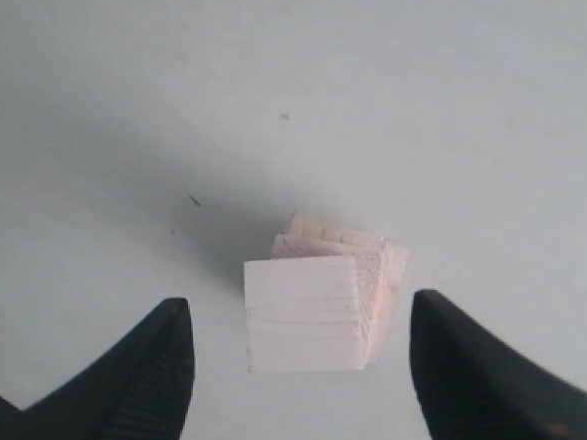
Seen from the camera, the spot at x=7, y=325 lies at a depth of 0.438 m.
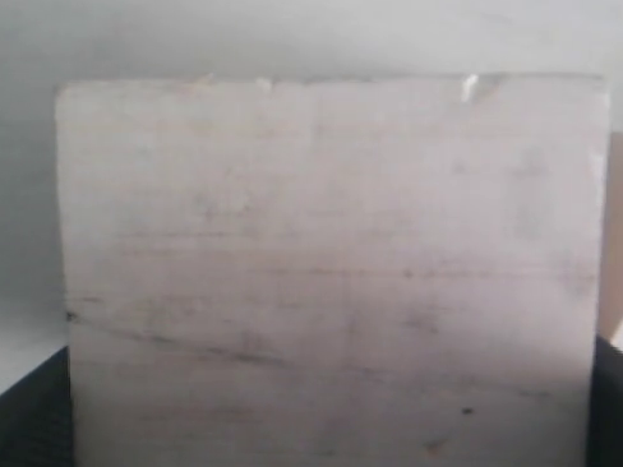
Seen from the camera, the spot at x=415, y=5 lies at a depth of 0.161 m.
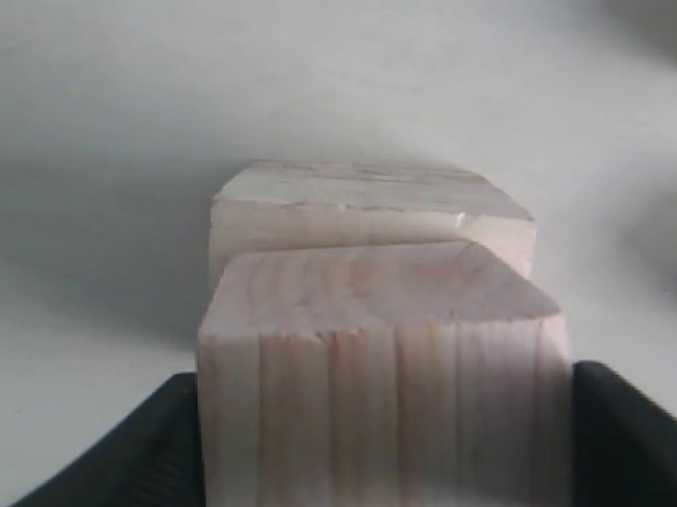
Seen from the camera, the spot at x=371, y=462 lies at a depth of 0.108 m.
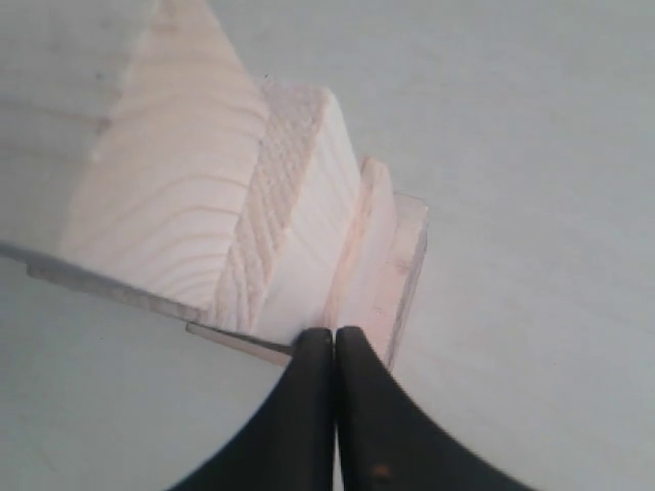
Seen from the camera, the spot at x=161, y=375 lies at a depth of 0.278 m.
